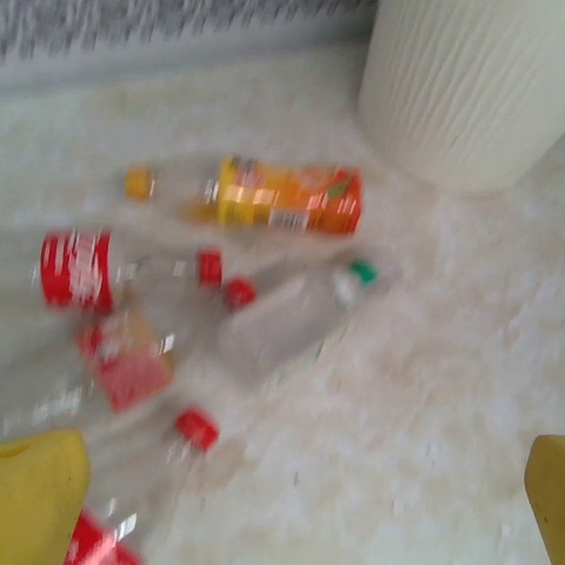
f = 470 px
[request] Facing the same way as the lens, would the bin located at (489, 82) be off to your right or left?
[reply] right
[request] If the bin located at (489, 82) slid sideways at a constant speed, which way, left or right, would get it out of the photo later?
[reply] left
